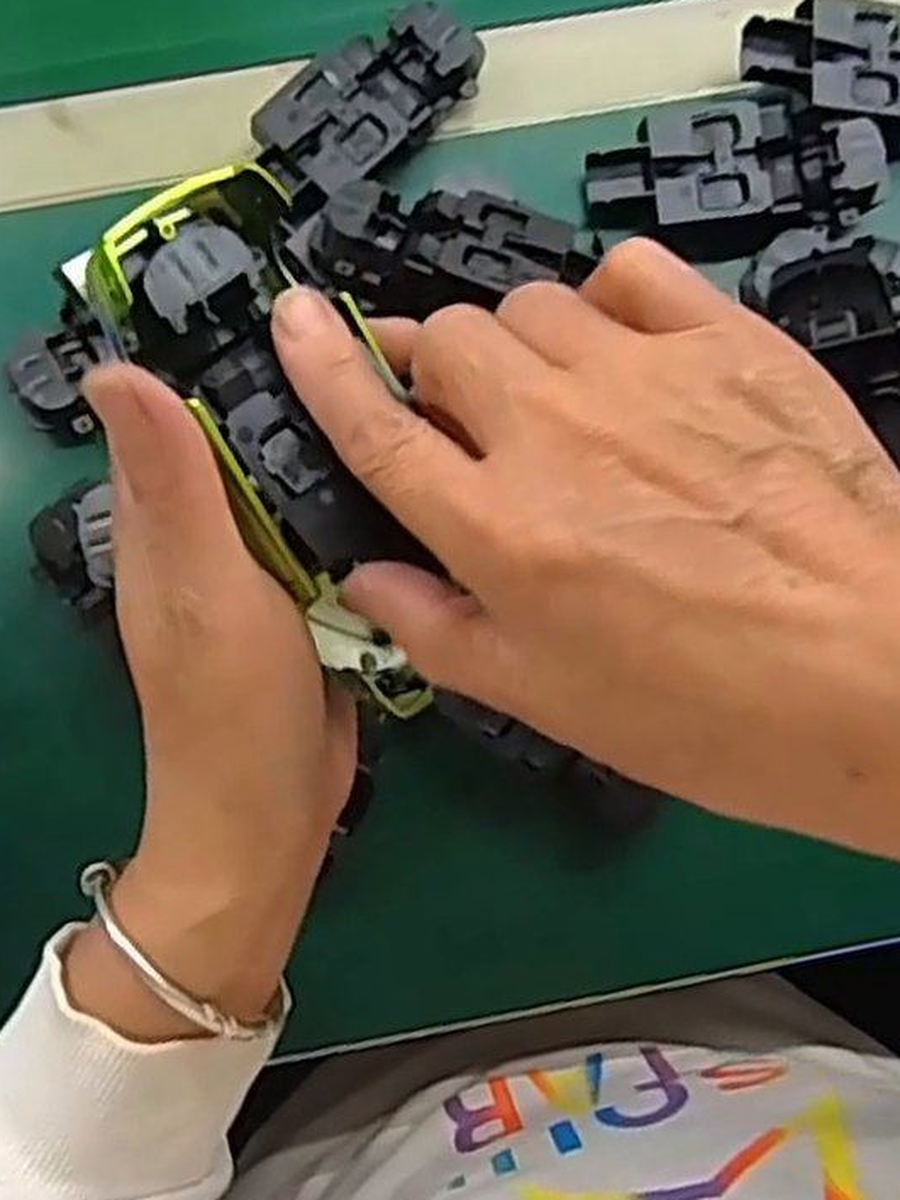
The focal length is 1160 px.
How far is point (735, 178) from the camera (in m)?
0.40
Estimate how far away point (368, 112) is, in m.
0.40
